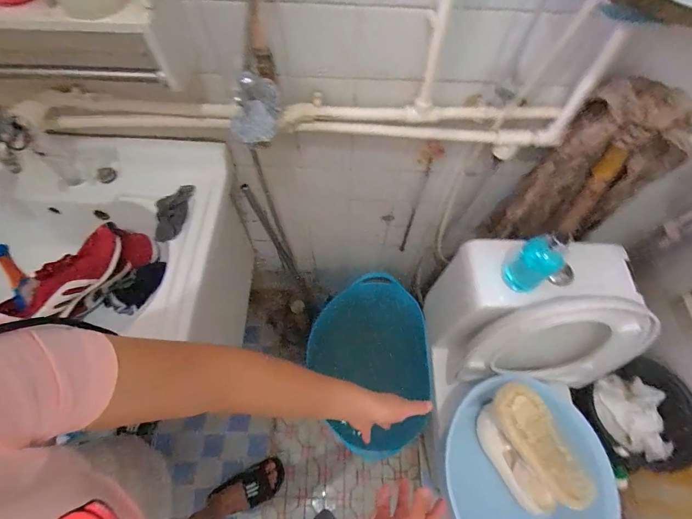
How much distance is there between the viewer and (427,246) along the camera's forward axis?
1052 millimetres

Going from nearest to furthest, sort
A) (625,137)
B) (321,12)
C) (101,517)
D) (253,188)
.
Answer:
1. (101,517)
2. (321,12)
3. (625,137)
4. (253,188)

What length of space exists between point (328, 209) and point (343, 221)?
68 mm

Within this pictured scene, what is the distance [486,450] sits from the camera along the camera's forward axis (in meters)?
0.86

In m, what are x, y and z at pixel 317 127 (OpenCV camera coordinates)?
(-0.049, -0.232, 0.618)

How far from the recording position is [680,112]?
20.09 inches

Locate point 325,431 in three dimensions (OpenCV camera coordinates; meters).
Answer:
(-0.069, 0.585, 1.198)

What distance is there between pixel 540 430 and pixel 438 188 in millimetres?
569

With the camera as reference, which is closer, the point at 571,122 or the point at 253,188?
the point at 571,122

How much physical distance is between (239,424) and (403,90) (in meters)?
1.15

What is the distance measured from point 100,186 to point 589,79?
3.029 ft

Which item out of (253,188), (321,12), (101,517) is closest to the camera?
(101,517)

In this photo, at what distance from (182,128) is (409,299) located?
0.76 m

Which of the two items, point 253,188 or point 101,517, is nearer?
point 101,517

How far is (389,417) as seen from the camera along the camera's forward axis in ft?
1.61

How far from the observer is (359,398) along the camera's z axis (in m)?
0.47

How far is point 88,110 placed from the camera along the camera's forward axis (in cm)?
61.2

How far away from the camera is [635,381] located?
1.02 meters

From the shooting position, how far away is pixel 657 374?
3.273 ft

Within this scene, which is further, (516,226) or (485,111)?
(516,226)

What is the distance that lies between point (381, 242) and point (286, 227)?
0.931 ft

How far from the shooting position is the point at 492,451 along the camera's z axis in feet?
2.81

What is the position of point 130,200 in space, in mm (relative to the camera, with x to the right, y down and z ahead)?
(-442, -120, 721)
